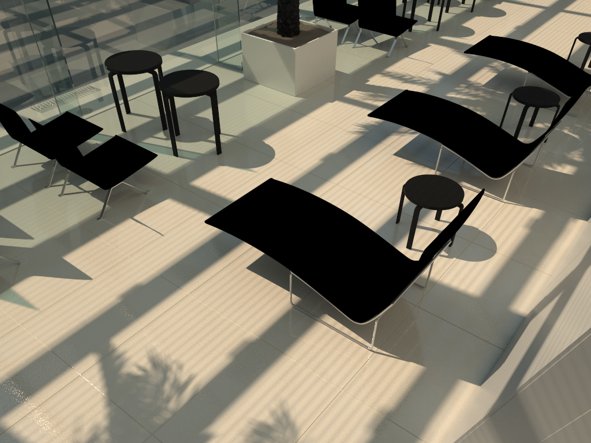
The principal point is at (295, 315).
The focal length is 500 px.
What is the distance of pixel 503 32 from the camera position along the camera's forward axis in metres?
9.19

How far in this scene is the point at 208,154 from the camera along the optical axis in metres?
6.11

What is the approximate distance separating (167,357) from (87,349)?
66 centimetres

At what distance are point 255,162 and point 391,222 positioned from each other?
6.16ft

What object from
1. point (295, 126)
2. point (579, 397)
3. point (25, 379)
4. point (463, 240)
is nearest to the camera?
point (579, 397)

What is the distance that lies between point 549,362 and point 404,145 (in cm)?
464

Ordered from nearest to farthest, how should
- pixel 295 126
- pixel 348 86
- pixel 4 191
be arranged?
1. pixel 4 191
2. pixel 295 126
3. pixel 348 86

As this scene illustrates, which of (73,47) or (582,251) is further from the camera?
(73,47)

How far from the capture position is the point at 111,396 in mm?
3713

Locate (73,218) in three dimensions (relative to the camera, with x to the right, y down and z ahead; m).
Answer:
(-2.30, -1.00, 5.20)

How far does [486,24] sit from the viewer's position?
9483mm

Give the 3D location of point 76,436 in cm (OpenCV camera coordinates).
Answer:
(-152, 84, 348)

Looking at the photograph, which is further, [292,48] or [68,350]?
[292,48]

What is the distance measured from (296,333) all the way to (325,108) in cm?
416

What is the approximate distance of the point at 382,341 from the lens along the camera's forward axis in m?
4.10

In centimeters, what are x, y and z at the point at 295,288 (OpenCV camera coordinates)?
(0, -24, 452)

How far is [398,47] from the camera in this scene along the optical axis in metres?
8.64

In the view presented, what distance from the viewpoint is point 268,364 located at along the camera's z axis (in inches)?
155

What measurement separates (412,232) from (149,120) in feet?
13.3

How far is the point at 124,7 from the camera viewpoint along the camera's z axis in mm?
6420

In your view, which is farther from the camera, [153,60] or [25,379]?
[153,60]

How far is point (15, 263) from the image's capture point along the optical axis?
471 centimetres

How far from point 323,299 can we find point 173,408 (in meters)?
1.60
